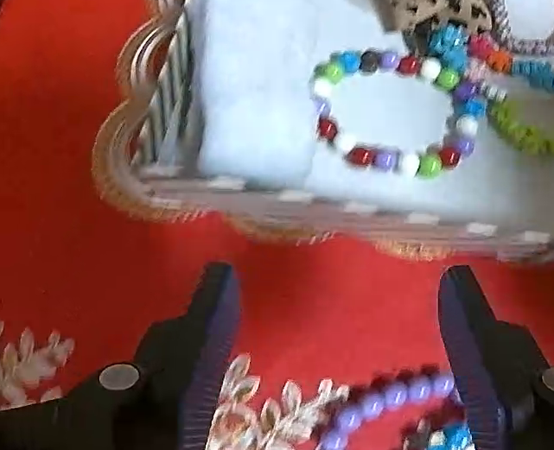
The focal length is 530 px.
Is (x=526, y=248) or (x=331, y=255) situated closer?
(x=526, y=248)

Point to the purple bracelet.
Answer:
(372, 430)

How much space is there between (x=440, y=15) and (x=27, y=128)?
197mm

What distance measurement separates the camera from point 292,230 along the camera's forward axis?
0.204 metres

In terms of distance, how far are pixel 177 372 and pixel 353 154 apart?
13.9 centimetres

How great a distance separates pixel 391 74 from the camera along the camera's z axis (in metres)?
0.223

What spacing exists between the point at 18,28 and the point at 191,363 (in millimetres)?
222

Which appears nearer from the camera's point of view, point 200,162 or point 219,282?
point 219,282

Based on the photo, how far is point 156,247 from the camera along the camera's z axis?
0.203 m

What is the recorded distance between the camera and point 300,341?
193 millimetres

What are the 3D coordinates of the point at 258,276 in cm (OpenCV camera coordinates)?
(-0.7, 1.9, 20.0)

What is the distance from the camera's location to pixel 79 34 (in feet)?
0.763

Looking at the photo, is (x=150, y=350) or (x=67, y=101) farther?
(x=67, y=101)

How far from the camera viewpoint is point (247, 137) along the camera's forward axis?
0.177 meters

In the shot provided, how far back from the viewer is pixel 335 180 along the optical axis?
20.6cm

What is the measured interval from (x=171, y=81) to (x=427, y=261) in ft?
0.384

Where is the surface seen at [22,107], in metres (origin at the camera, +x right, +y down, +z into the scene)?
(-0.118, -0.050, 0.221)

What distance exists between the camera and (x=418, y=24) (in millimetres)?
219
